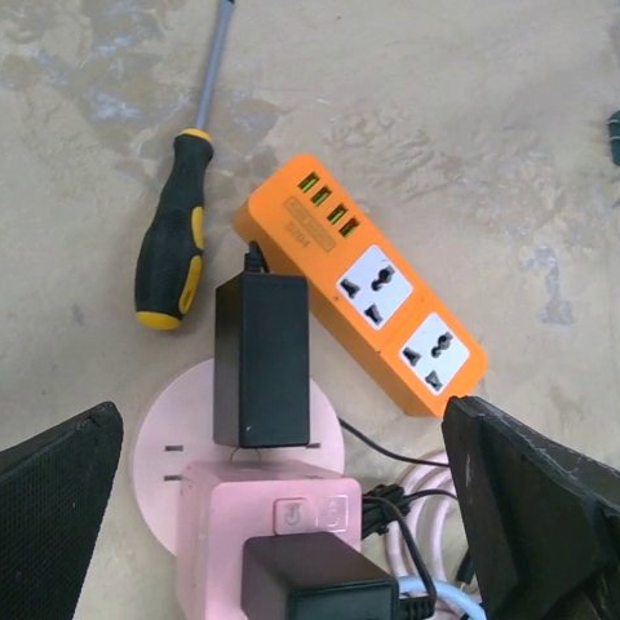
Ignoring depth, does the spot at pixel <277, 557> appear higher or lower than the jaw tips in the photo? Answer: In the photo, the spot at pixel <277, 557> appears lower than the jaw tips.
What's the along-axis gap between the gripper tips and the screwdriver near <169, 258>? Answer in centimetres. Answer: 10.8 centimetres along the approach axis.
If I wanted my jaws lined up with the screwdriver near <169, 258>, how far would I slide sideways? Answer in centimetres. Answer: Roughly 6.1 centimetres to the left.
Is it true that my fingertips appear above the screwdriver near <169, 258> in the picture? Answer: No.
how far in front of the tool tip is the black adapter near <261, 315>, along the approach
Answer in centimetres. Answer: I'd say 6.7 centimetres.
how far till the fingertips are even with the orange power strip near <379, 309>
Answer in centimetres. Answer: Roughly 11.5 centimetres ahead of the tips.
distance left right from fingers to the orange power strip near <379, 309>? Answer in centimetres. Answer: Roughly 3.9 centimetres to the right for the orange power strip near <379, 309>.
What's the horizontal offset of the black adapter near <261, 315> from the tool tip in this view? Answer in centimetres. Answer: Something like 1.6 centimetres to the left.
